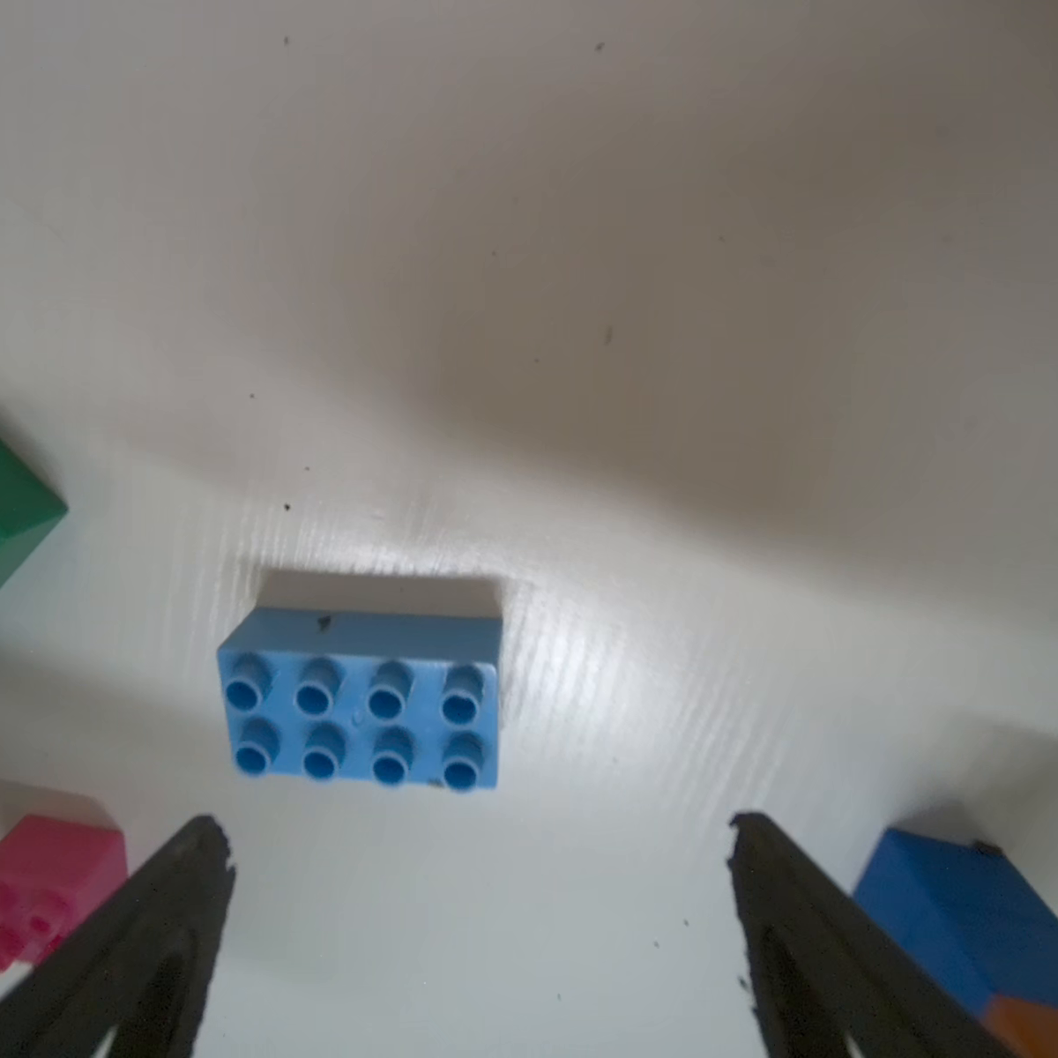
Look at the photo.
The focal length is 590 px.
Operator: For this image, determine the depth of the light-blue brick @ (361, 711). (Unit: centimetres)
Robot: 13.3 cm from the camera.
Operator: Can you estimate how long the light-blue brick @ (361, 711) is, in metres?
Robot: It measures roughly 0.062 m.
